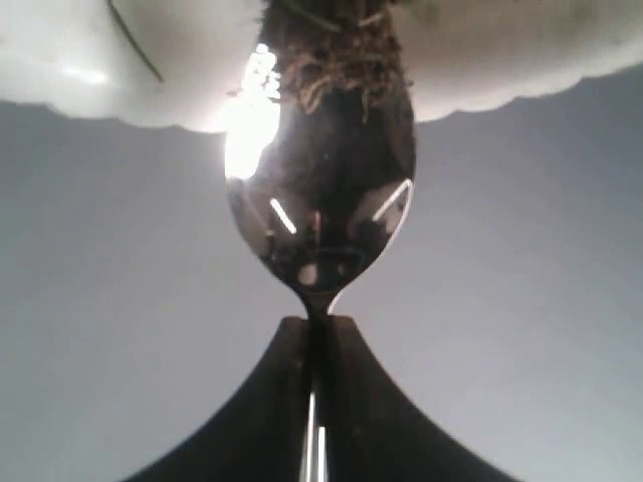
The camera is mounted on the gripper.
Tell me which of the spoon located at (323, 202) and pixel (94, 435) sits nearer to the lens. spoon located at (323, 202)
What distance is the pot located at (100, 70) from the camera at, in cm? 10
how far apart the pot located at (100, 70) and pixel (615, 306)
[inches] 25
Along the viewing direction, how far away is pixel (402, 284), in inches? 22
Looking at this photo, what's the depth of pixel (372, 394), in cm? 8
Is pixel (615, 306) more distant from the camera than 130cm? no
